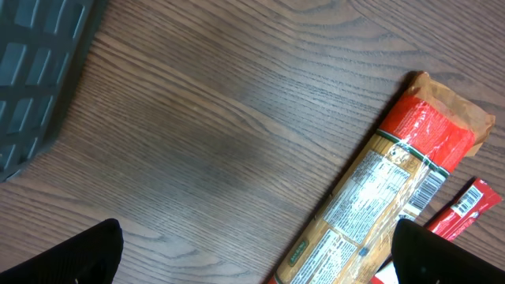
### To center the gripper on the red stick packet seen at x=479, y=198, go left or right? Reply in plain English.
The red stick packet seen at x=479, y=198 lies to the gripper's right.

### What is the forward (approach-axis) distance from the jaw tips to the red stick packet seen at x=479, y=198? No need to be exact. Reply in plain English.
The fingertips would come level with the red stick packet seen at x=479, y=198 after a forward move of 15 cm.

